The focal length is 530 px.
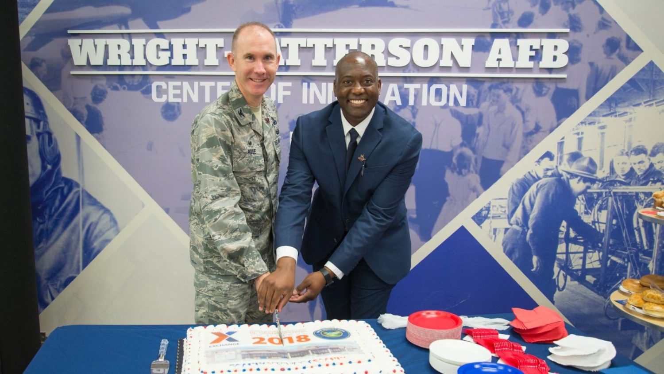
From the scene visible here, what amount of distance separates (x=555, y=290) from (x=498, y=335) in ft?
6.08

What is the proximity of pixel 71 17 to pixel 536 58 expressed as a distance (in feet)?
9.06

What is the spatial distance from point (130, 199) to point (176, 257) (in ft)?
1.49

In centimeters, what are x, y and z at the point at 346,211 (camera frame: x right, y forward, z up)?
(6, 229, -11)

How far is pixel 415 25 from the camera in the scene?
3102mm

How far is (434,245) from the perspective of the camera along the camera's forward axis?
3.27 m

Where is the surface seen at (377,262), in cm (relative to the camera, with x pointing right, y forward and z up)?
(19, 228, -32)

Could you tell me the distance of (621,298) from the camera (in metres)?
2.23

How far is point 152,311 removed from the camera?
3381 millimetres

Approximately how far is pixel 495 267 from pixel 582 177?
0.75 metres

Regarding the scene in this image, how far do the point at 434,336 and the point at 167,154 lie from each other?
2.17 metres

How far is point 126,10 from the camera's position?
123 inches

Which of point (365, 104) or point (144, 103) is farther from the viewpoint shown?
point (144, 103)

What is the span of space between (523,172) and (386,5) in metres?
1.29

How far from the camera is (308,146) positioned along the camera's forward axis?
2.24 m

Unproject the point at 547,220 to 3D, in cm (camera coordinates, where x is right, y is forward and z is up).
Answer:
(132, 325, -20)

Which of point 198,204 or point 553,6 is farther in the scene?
point 553,6

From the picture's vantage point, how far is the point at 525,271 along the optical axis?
3297 mm

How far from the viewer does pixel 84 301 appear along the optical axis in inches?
133

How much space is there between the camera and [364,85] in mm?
2123

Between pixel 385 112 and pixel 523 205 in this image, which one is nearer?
pixel 385 112
